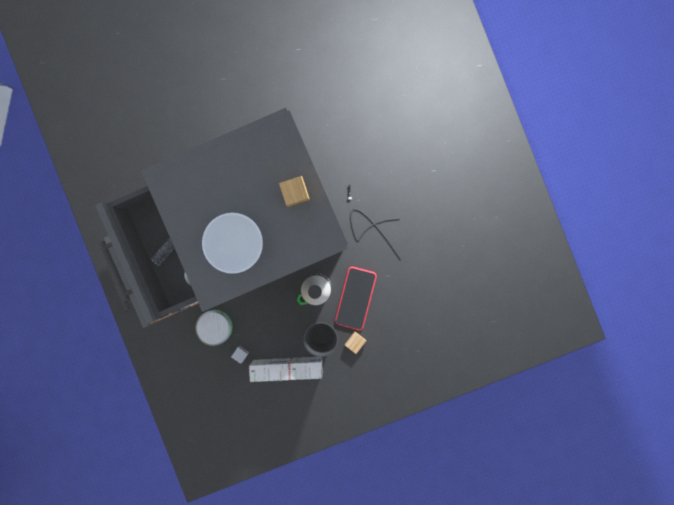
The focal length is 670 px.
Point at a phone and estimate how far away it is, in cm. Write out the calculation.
Pixel: (355, 298)
Endpoints: (348, 327), (363, 270)
Span in pixels = sqrt((363 - 348)^2 + (327 - 270)^2) = 59 px
True span: about 14.5 cm
Depth = focal length * true span / span in pixels = 670 * 14.5 / 59 = 164.7 cm
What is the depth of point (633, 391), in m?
2.533
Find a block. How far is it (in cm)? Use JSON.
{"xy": [355, 342], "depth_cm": 164.3}
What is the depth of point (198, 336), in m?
1.628
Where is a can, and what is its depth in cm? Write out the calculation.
Pixel: (213, 327)
Endpoints: (196, 327), (232, 327)
Span in pixels = 232 - 196 = 36 px
True span: about 8.7 cm
Depth = focal length * true span / span in pixels = 670 * 8.7 / 36 = 161.9 cm
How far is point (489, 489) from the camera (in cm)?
253.5
